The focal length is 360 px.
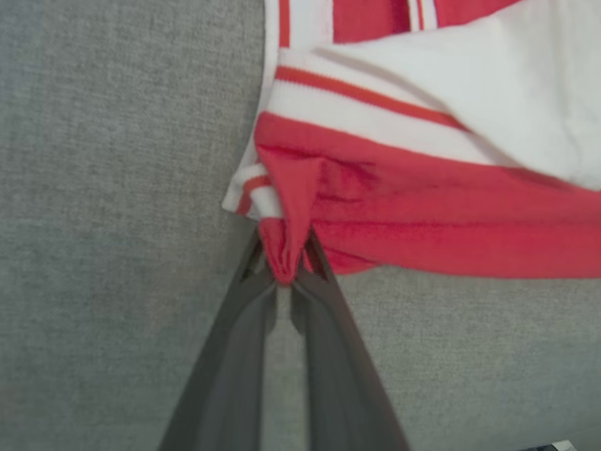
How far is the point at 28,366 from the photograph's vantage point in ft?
0.306

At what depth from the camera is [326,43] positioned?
0.371 ft

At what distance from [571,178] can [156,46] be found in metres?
0.143

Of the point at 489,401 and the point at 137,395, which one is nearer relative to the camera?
the point at 137,395

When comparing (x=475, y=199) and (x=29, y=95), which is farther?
(x=475, y=199)

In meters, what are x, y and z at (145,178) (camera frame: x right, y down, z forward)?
(-0.045, -0.014, 0.099)

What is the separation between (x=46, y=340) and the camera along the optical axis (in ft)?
0.310

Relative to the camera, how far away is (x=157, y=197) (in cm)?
10.1

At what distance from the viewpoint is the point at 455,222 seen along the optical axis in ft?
0.448

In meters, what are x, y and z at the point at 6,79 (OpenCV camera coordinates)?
(-0.078, -0.039, 0.084)

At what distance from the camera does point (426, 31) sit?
0.376ft

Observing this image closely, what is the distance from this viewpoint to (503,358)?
0.520ft

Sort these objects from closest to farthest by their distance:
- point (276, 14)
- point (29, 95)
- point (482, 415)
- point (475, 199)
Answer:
point (29, 95) → point (276, 14) → point (475, 199) → point (482, 415)

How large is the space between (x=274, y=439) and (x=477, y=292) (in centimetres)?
9.6

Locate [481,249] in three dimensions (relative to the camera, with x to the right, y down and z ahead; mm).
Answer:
(71, 9, 144)

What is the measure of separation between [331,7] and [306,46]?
0.056ft

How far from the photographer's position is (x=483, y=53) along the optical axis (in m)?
0.120

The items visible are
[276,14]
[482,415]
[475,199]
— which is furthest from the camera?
[482,415]

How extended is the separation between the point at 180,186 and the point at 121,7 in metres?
0.054

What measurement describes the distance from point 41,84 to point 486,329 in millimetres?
179

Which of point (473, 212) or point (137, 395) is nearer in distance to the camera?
point (137, 395)

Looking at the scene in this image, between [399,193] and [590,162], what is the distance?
0.068m

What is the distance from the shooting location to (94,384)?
0.329 ft
